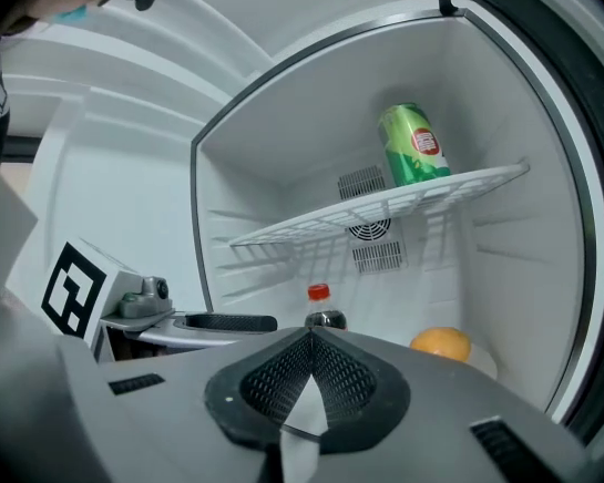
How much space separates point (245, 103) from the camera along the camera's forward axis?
167 mm

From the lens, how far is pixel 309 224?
7.84 inches

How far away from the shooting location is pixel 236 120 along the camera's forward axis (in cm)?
18.9

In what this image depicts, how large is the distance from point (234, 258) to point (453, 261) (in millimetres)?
368

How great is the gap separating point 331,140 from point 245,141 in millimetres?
141

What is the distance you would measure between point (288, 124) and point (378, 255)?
0.878 ft

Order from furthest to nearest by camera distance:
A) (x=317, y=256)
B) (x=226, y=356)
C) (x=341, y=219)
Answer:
(x=317, y=256), (x=341, y=219), (x=226, y=356)

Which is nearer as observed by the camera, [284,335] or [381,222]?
[284,335]

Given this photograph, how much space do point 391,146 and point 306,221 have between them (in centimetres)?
13.3

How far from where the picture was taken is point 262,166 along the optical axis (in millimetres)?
302

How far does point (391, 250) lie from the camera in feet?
0.93

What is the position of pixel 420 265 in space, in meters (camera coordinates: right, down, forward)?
(0.212, 0.042, 0.256)

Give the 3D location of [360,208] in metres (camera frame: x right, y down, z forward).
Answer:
(0.061, -0.034, 0.166)

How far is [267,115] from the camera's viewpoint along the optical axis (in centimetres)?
19.1

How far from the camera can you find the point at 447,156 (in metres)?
0.21

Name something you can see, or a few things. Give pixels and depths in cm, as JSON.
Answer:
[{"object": "bottle", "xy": [323, 315], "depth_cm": 21.0}]

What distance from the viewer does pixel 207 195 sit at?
22.5cm
